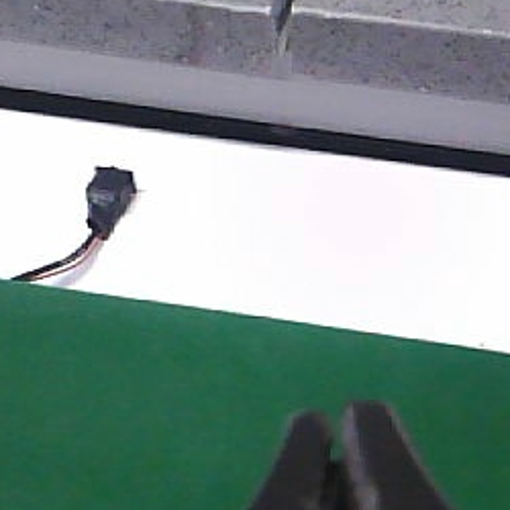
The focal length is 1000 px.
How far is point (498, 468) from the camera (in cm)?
34.0
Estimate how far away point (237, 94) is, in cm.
54.5
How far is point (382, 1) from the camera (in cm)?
49.2
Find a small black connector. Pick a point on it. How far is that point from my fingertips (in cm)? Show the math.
Where the fingertips would meet: pixel (356, 489), depth ≈ 11.7 cm
Small black connector: pixel (113, 190), depth ≈ 51.2 cm
Forward = object depth - fingertip depth = 51.2 - 11.7 = 39.5 cm
Right of the fingertips ≈ -11.4 cm
Down from the fingertips ≈ -4.4 cm
Total distance = √(forward² + right² + down²) = √(39.5² + (-11.4)² + (-4.4)²) = 41.3 cm
